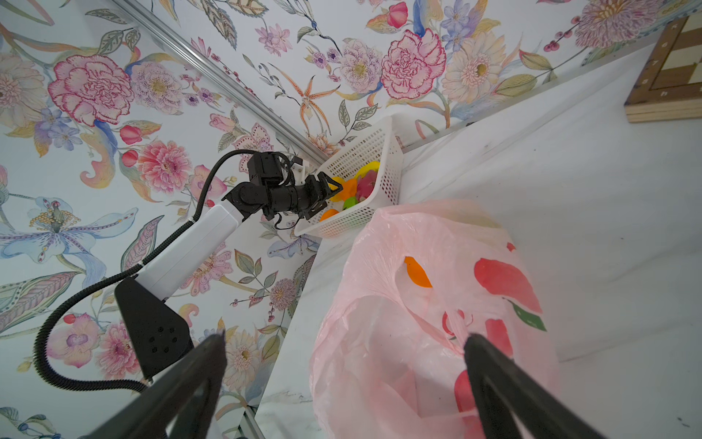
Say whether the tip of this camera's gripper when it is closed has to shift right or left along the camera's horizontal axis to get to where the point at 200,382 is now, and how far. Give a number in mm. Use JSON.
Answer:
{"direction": "left", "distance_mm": 47}

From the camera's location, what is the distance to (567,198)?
324 millimetres

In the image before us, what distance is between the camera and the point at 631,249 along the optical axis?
25.7cm

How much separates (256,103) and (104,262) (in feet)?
1.825

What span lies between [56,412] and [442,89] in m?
1.016

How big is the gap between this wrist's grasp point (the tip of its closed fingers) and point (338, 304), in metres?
0.246

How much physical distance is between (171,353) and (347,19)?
618mm

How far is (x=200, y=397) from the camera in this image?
81mm

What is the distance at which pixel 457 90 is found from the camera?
1.761 feet

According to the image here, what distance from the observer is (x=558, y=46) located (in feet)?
1.365

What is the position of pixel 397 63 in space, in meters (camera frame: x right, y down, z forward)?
(0.119, -0.300, 0.539)

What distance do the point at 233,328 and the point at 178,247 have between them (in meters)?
0.413

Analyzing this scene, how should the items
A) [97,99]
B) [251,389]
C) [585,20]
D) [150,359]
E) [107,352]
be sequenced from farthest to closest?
[251,389] > [97,99] > [107,352] > [585,20] > [150,359]

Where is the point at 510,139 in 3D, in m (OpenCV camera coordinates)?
(0.297, -0.117, 0.433)

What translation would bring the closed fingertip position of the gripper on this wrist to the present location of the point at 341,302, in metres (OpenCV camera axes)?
(-0.003, 0.064, 0.234)

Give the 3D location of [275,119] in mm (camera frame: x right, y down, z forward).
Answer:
(-224, -283, 819)

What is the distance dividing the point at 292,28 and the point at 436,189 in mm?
466

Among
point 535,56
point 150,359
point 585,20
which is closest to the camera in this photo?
point 150,359

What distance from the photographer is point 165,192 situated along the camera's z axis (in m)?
0.645

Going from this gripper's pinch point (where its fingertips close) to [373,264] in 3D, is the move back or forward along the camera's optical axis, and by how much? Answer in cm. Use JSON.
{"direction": "forward", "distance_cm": 22.4}

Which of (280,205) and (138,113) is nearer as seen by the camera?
(280,205)

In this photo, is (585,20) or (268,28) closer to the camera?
(585,20)

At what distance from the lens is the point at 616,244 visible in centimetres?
26.7

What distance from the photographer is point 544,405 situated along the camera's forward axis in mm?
62

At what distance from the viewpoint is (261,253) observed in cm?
77.2

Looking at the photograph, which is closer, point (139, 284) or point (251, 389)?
point (139, 284)

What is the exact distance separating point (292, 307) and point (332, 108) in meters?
0.596
